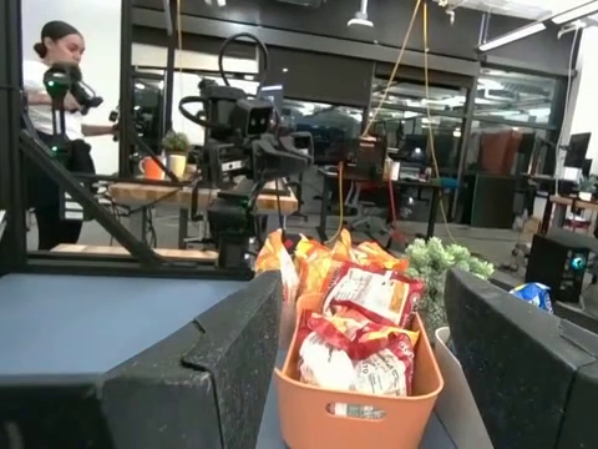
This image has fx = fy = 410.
The camera is separated from point x=293, y=407 by 0.32 meters.
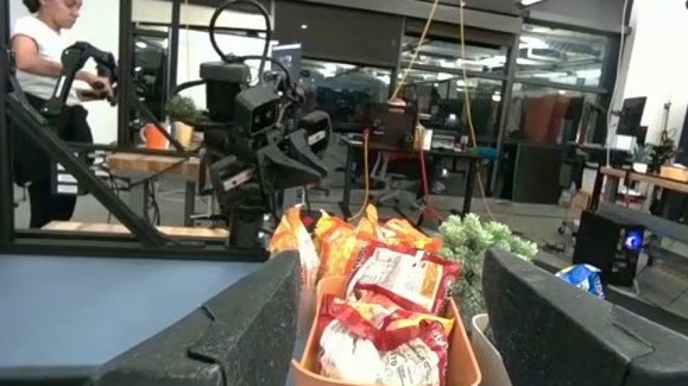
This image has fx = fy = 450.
The camera is separated from point x=674, y=34 by 3.77 meters.
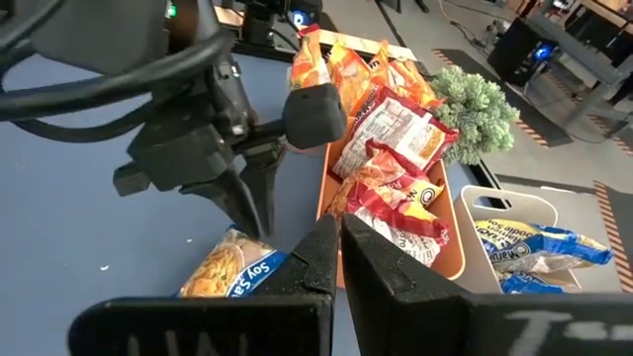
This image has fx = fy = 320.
The camera is separated from point x=107, y=142 by 0.38 meters.
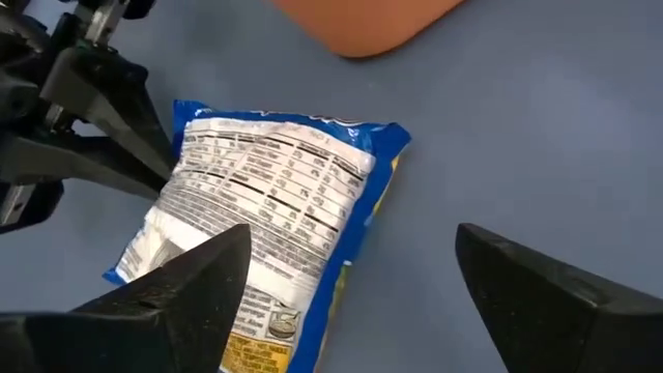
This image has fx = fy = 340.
The camera is separated from point x=294, y=356 by 0.12 meters.
